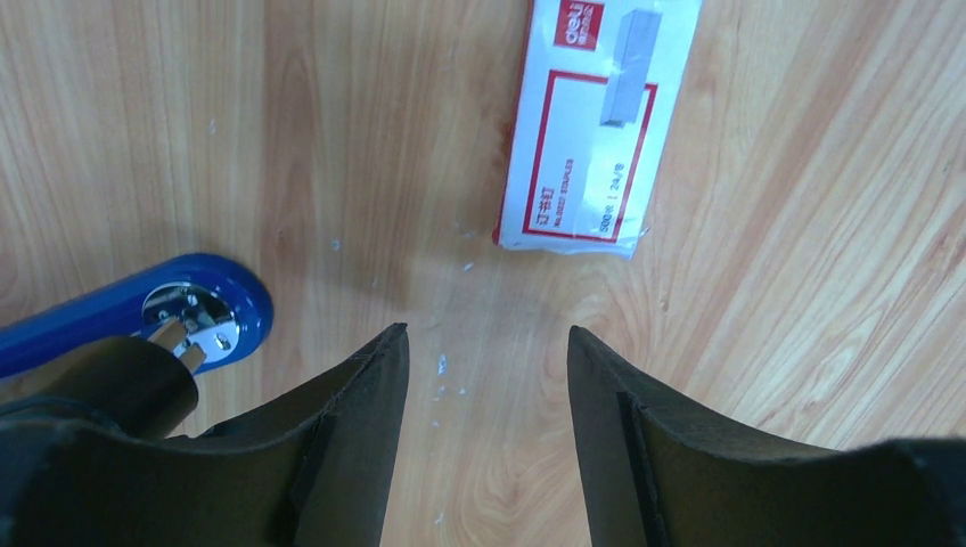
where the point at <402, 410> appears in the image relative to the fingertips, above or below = below
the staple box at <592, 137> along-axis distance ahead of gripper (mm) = 25
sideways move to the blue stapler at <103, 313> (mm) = left 115
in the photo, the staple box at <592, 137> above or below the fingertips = above
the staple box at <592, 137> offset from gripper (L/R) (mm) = right 27
